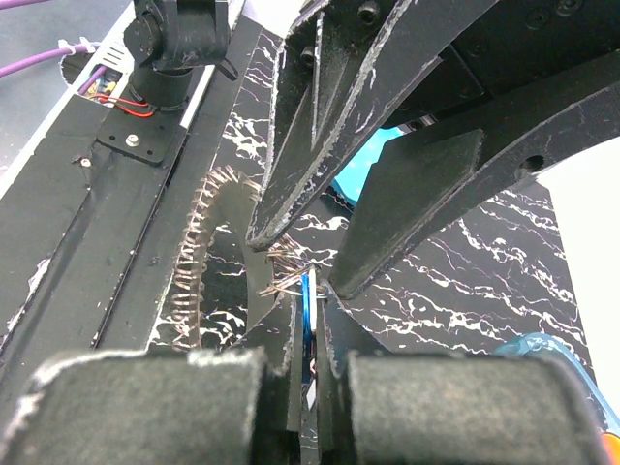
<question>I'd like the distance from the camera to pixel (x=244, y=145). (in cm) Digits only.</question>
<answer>49.8</answer>
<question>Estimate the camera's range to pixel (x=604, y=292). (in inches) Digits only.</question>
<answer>26.5</answer>
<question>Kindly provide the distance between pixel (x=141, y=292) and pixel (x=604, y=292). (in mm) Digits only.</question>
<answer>755</answer>
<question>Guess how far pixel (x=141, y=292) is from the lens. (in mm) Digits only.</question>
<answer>367</answer>
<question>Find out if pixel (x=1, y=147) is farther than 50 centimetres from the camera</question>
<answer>no</answer>
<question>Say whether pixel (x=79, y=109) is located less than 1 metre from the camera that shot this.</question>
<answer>yes</answer>
